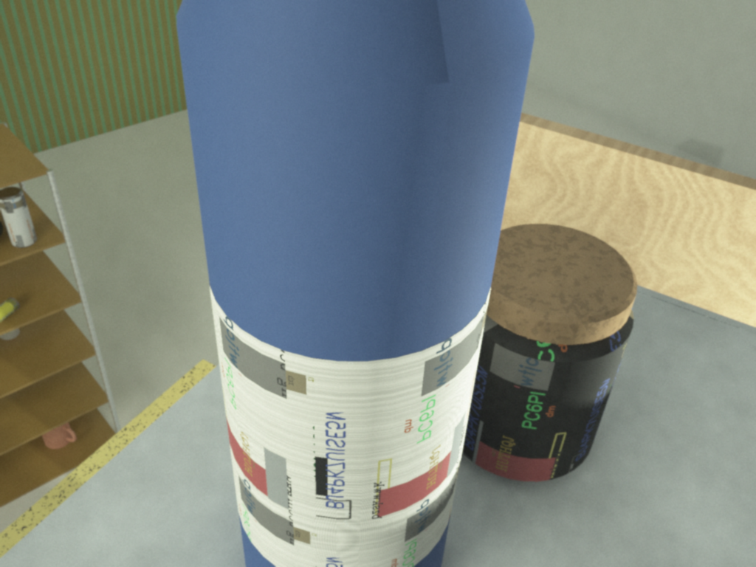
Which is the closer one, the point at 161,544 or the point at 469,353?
the point at 469,353

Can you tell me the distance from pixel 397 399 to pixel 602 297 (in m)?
0.130

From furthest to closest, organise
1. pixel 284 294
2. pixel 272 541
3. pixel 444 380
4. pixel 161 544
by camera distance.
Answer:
1. pixel 161 544
2. pixel 272 541
3. pixel 444 380
4. pixel 284 294

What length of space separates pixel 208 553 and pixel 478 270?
0.651 ft

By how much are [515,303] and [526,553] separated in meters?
0.116

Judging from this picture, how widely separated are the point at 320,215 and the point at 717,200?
22.74 inches

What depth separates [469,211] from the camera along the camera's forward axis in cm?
18.3

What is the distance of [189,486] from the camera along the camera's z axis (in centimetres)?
34.9

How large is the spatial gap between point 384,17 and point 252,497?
17.6 cm

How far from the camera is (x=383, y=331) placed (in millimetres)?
194

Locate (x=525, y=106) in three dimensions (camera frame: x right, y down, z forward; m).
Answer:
(0.810, -0.972, 4.080)

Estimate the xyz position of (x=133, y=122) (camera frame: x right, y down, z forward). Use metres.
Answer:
(-1.221, -0.808, 3.714)

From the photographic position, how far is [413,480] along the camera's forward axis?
24.2 cm

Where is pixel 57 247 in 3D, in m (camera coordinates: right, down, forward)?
(-1.250, -0.140, 2.898)

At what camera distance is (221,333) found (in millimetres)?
223

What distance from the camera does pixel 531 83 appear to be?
431.7 cm

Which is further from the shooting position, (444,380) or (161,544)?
(161,544)

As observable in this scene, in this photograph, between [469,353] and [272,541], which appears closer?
[469,353]

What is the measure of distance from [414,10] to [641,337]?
1.122 ft

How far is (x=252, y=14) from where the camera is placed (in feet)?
0.502

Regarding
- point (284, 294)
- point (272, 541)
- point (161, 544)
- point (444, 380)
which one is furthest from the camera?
point (161, 544)

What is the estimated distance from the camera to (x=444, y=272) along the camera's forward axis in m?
0.190

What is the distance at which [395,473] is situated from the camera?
0.768 ft
